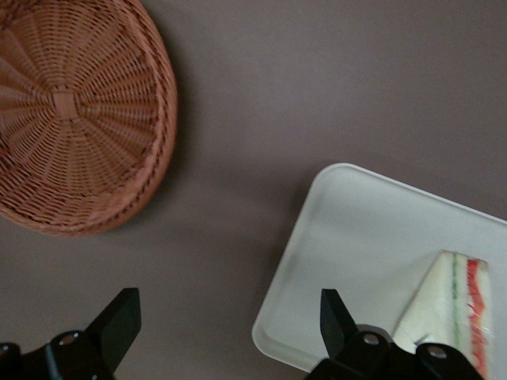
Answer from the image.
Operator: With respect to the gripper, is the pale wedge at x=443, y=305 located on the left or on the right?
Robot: Right, no doubt.
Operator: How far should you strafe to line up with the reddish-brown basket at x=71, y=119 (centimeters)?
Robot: About 20.1 cm left.
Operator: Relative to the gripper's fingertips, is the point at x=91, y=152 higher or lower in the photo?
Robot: In the photo, the point at x=91, y=152 appears higher than the gripper's fingertips.
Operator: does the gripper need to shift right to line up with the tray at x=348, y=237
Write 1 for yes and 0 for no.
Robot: 1
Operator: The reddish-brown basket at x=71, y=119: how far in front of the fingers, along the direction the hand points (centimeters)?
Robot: 21.4 cm more.
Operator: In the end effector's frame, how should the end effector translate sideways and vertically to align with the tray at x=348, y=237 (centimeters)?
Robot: Move the gripper 12.0 cm right and 2.9 cm down.
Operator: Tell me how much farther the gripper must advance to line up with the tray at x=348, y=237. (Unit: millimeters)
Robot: 187 mm from the fingertips.
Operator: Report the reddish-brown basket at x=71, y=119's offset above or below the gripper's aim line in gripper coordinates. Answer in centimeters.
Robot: Shift 10.6 cm up.
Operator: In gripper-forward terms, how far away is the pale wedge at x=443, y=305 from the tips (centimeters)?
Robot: Around 13.4 cm forward.
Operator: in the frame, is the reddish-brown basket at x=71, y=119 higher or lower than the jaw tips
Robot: The reddish-brown basket at x=71, y=119 is higher in the frame.
